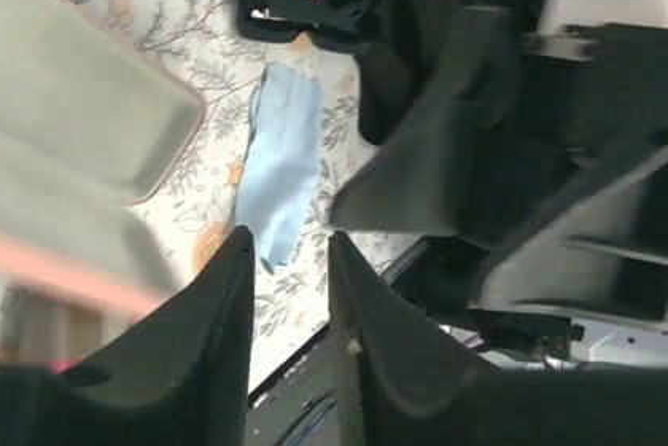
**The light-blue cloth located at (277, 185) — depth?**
around 46.8 cm

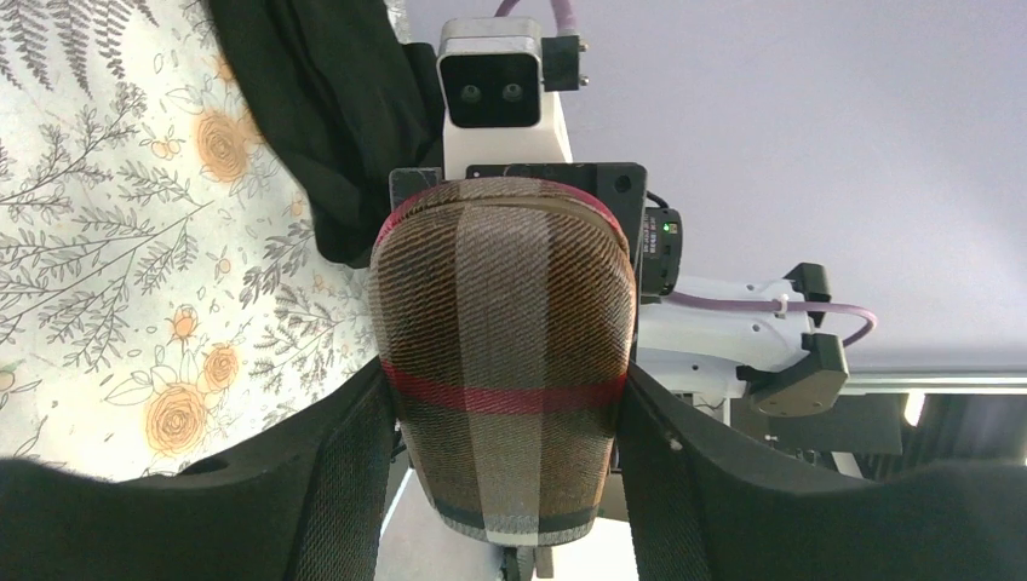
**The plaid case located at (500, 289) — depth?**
around 10.8 cm

